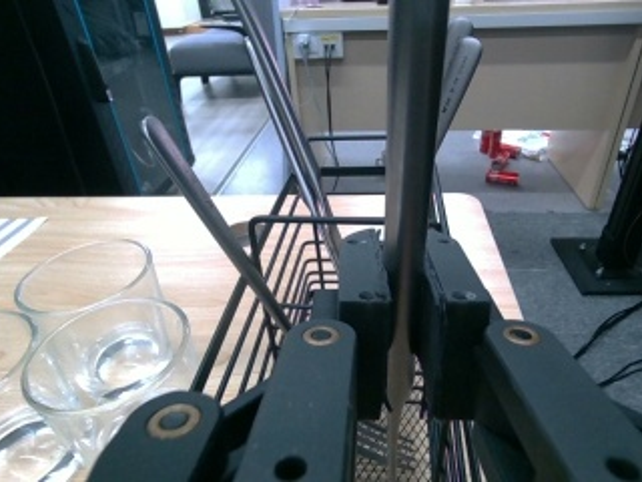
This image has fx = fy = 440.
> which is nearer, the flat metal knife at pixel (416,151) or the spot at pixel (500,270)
The flat metal knife at pixel (416,151) is the nearer one.
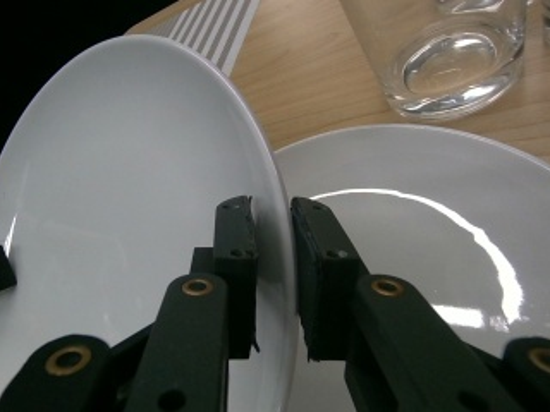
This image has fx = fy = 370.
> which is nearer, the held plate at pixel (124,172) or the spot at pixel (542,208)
The spot at pixel (542,208) is the nearer one.
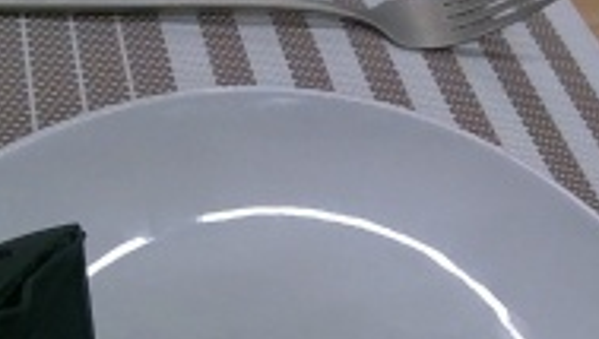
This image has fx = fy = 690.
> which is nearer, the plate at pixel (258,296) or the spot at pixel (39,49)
The plate at pixel (258,296) is the nearer one.
